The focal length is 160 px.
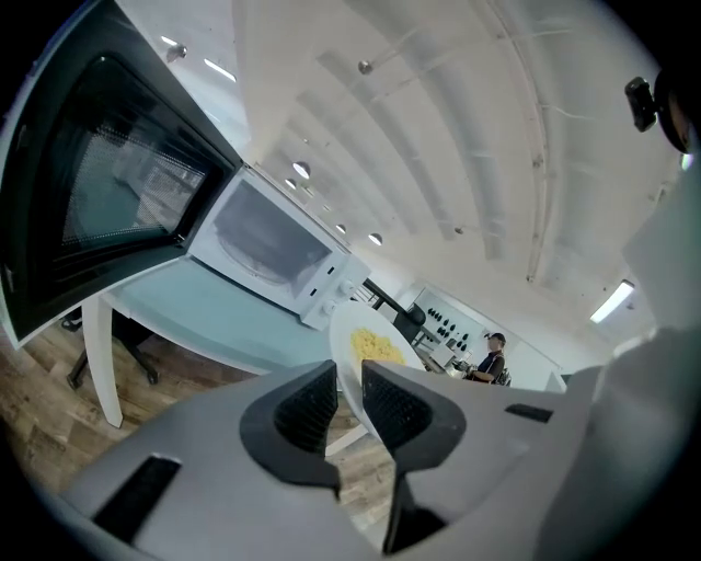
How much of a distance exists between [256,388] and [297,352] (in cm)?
31.2

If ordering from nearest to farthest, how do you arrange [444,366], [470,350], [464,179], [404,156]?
[444,366], [464,179], [404,156], [470,350]

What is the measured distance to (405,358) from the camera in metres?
0.163

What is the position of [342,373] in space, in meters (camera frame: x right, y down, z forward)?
(-0.005, 0.065, 0.106)

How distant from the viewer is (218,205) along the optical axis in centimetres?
28.0

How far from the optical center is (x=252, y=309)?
35.5 centimetres

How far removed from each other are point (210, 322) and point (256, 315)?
12.4 cm

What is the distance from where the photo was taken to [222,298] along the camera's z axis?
0.301 meters

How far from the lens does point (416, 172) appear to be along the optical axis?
318.6cm

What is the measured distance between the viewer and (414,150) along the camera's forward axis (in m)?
2.716

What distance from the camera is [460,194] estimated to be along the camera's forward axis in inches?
114.05

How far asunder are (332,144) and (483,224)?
422.6 centimetres

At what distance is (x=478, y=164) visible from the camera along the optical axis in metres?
2.080

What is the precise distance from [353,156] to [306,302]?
4.644 m

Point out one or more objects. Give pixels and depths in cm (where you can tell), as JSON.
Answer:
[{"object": "plate", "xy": [348, 328]}, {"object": "food", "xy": [377, 346], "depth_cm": 15.3}]

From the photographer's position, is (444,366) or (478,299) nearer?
(444,366)

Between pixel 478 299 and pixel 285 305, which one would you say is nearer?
pixel 285 305

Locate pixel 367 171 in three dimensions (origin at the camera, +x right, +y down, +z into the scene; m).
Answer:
(0.479, -2.954, 3.987)
